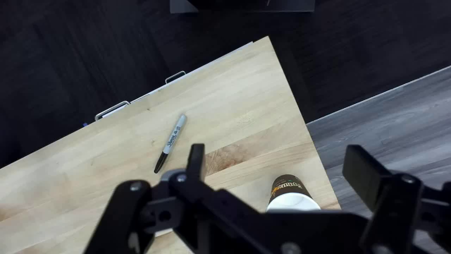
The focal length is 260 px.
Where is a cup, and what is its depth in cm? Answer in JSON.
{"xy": [290, 193], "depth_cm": 39.1}
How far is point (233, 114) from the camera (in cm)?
48.7
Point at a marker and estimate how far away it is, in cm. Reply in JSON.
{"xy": [170, 143], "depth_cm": 50.4}
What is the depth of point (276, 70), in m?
0.460
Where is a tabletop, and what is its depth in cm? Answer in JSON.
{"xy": [242, 88], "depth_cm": 47.5}
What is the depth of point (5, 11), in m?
1.419
